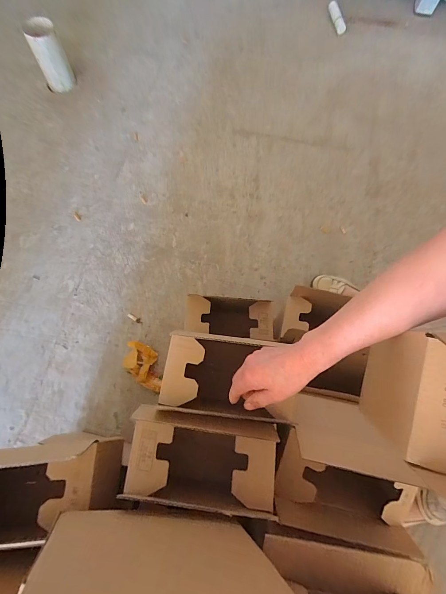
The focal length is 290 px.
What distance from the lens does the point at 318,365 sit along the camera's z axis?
0.363m

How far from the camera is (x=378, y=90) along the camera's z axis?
1.295 metres

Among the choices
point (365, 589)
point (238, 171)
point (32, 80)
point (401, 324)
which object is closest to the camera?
point (401, 324)

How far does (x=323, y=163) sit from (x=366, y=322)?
3.333 ft

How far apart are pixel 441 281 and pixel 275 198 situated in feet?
2.823

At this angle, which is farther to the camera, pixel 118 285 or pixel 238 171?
pixel 238 171

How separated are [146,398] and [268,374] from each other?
1.992ft

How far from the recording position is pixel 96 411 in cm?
84.3

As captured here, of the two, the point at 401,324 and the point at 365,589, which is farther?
the point at 365,589

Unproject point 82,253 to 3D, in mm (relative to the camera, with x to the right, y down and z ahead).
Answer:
(-492, -153, 1019)

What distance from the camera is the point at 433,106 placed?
128.2cm

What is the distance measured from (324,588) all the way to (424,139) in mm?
1512

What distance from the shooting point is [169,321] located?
3.085 feet

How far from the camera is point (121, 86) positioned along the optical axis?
1.321 metres

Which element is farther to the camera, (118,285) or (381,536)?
(118,285)

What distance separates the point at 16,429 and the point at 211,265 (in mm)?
754

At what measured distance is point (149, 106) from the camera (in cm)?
128.1

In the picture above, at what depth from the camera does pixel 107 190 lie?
3.651 feet

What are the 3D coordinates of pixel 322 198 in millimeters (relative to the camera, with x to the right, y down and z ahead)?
(373, -373, 1099)

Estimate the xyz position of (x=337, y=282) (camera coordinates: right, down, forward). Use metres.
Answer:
(0.370, -0.047, 0.946)

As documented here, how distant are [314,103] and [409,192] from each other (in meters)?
0.534

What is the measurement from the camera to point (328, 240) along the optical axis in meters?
1.036

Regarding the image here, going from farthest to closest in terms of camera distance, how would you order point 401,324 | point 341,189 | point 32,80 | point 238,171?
point 32,80 > point 238,171 > point 341,189 > point 401,324
